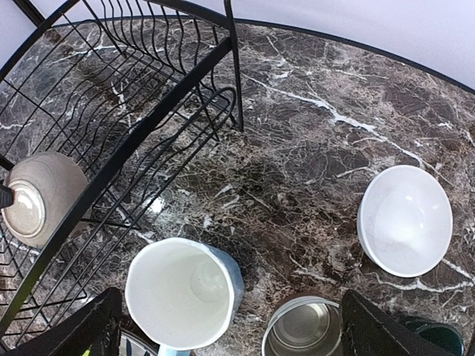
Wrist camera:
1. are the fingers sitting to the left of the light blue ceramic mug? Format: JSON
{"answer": false}
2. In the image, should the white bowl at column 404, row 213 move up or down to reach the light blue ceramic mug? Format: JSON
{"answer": "down"}
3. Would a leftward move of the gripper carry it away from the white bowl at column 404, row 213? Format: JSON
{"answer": true}
